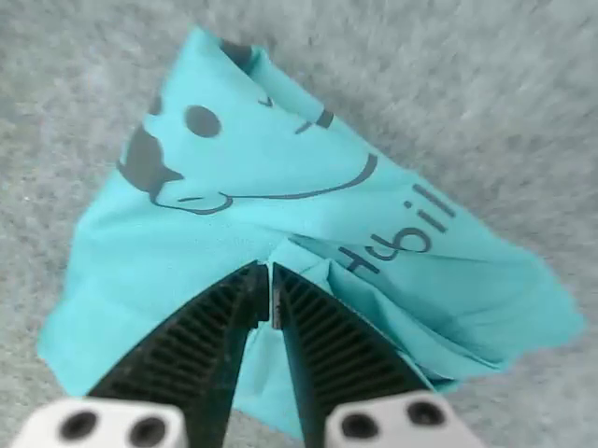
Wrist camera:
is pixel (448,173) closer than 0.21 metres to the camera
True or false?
True.
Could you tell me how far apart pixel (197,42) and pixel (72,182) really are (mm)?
~77 millimetres
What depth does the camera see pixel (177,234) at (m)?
The camera is 0.160 metres from pixel (177,234).
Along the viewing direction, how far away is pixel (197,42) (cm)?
I'd say 13.0 centimetres.
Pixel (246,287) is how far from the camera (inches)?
Somewhere near 4.7 inches.
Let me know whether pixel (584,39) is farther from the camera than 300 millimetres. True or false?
False.
